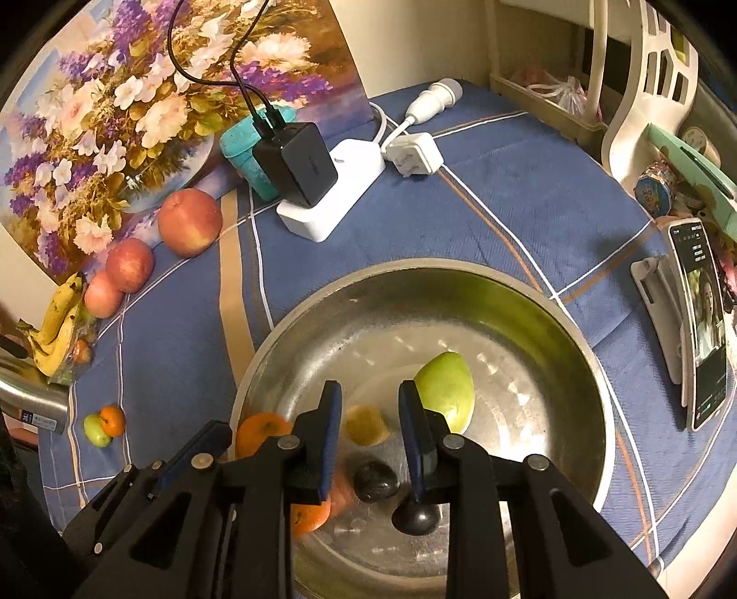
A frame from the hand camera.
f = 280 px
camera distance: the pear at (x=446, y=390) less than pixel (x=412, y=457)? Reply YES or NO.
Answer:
NO
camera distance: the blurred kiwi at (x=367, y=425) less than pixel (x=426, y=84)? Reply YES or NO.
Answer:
YES
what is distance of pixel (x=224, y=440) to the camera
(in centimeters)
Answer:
13.0 centimeters
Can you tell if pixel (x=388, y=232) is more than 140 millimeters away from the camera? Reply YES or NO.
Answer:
YES
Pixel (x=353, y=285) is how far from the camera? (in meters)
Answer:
0.180 meters
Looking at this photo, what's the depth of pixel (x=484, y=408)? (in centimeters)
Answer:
16.1 centimeters
